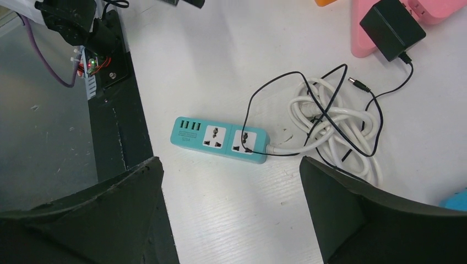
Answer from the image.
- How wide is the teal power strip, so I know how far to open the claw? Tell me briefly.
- Roughly 0.051m.
